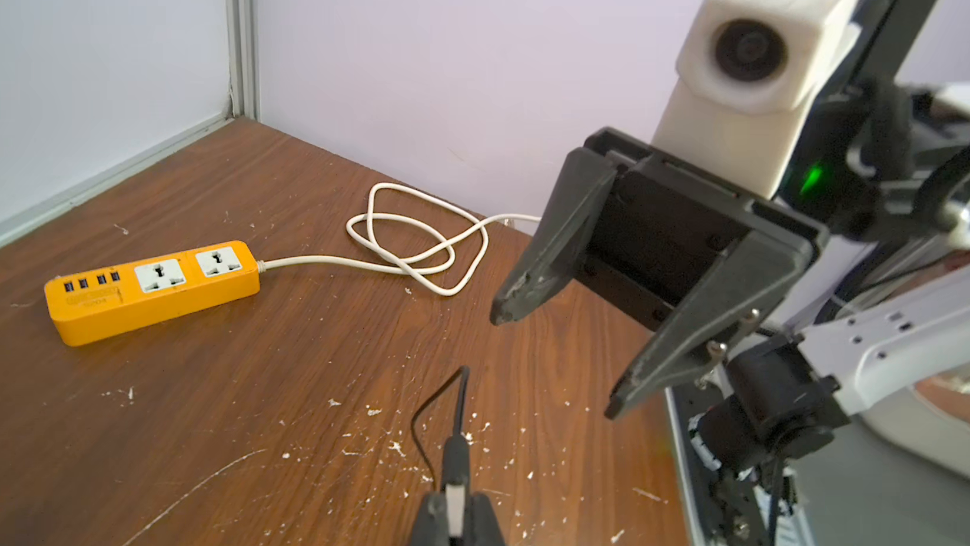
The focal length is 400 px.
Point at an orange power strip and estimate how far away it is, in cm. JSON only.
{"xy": [101, 301], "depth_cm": 33.4}
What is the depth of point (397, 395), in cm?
38.9
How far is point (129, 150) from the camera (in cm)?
50.1
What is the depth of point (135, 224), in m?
0.444
